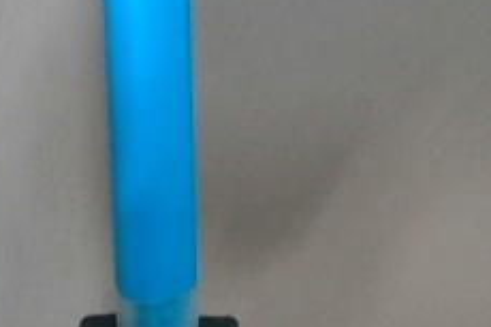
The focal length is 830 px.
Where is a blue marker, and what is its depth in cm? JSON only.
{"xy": [146, 37], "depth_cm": 12.7}
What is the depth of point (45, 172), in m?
0.191
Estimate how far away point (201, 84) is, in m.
0.193
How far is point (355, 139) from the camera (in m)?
0.199
